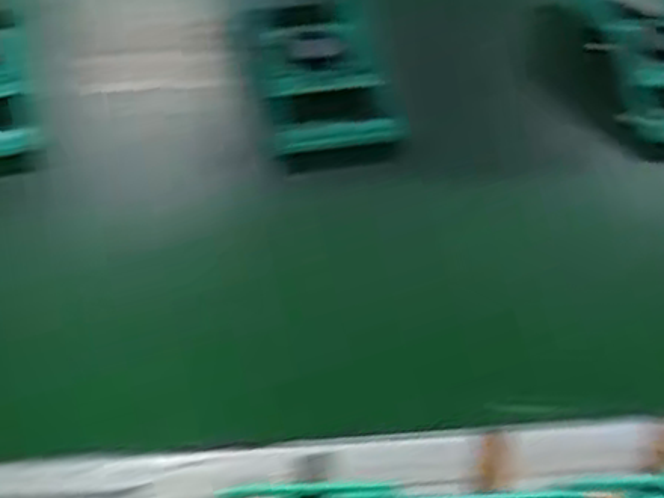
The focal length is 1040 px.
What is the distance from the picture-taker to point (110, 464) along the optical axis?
0.479 meters

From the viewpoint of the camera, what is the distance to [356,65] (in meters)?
0.666

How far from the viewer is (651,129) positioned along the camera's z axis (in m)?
0.713

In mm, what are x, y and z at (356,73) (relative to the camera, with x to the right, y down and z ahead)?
(16, -113, 667)

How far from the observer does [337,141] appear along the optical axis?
0.658m

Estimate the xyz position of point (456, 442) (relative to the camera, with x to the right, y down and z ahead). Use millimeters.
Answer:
(51, 80, 438)

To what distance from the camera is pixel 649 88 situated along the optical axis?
0.680 metres

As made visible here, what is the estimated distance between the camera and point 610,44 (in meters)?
0.668

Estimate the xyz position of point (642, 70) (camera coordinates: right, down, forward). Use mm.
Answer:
(199, -115, 671)

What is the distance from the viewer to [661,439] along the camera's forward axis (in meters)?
0.443

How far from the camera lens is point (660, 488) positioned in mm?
455

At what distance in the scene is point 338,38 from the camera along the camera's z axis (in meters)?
0.670
